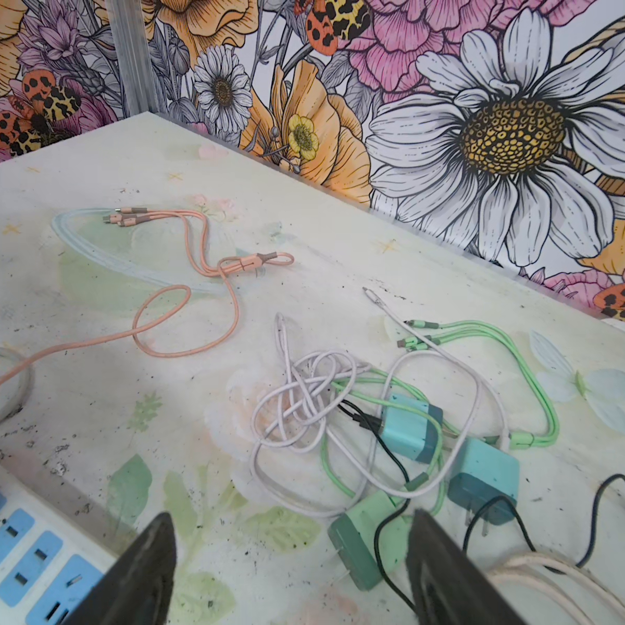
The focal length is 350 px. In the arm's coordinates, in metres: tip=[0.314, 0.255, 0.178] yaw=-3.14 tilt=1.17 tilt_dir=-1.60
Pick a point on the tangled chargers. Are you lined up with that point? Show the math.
Tangled chargers: pixel (410, 427)
Where the gripper would land if lowered straight down: (268, 599)
Offset right in the picture ≈ 0.108 m
Offset up in the picture ≈ 0.102 m
Picture right, in the arm's axes = (cos(yaw), sin(yaw)) = (cos(-3.14), sin(-3.14)) = (-1.000, -0.002)
Picture up, in the arm's axes = (-sin(yaw), cos(yaw)) = (0.002, -1.000)
Move = offset right * picture right + offset up * picture up = 0.108 * (-1.000, -0.002) + 0.102 * (0.002, -1.000) = (-0.108, -0.102) m
Target = tip + move = (0.314, 0.255) + (-0.108, -0.102) = (0.206, 0.153) m
Length of the move = sqrt((-0.108)^2 + (-0.102)^2) = 0.149 m
Lined up (within 0.02 m)? 0.149 >= 0.02, so no
